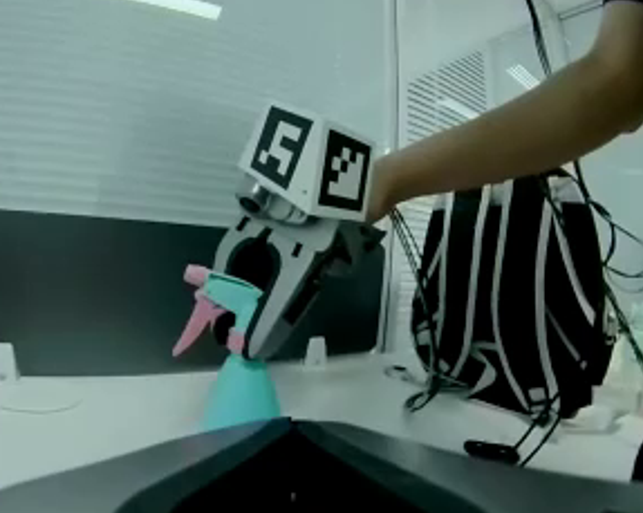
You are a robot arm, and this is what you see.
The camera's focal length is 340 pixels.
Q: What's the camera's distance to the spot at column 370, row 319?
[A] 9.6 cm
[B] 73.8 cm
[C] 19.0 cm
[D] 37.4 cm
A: [B]
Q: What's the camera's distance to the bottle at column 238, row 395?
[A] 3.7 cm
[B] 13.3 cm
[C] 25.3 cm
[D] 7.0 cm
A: [C]
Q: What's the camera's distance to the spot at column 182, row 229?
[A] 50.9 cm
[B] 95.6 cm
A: [A]
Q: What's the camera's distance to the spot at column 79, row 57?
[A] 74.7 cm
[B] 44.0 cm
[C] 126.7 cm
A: [B]
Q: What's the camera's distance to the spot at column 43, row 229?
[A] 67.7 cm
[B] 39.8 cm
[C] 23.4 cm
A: [B]
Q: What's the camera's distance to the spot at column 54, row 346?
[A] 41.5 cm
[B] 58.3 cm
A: [A]
